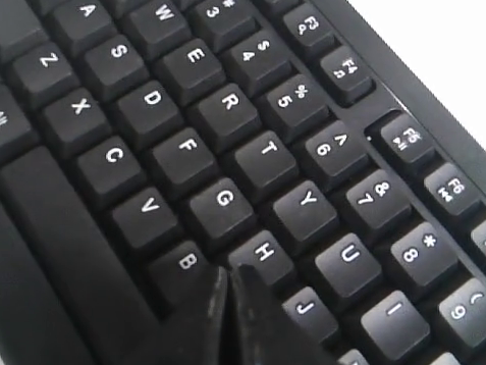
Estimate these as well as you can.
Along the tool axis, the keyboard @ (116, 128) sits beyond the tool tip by 2 inches.
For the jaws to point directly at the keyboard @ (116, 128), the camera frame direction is up.
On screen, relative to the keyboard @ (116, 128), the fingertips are lower.
